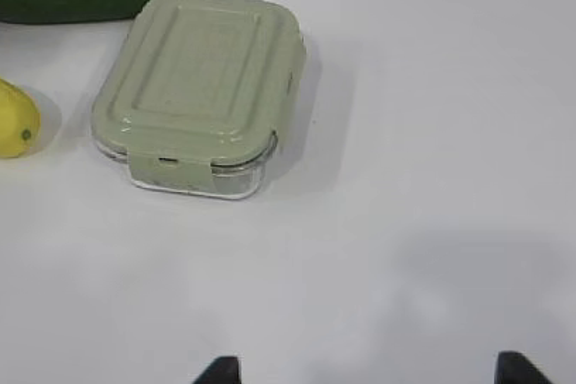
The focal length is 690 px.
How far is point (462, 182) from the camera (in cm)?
45.0
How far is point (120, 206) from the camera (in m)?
0.42
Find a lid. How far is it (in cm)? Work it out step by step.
Position in the image: (196, 95)
Endpoints: (113, 68), (291, 113)
Span in pixels = √((291 − 113)² + (113 − 68)²) = 184 px
Real span ≈ 10.6 cm
Depth = focal length × real span / span in pixels = 690 × 10.6 / 184 = 39.8 cm
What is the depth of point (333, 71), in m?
0.50
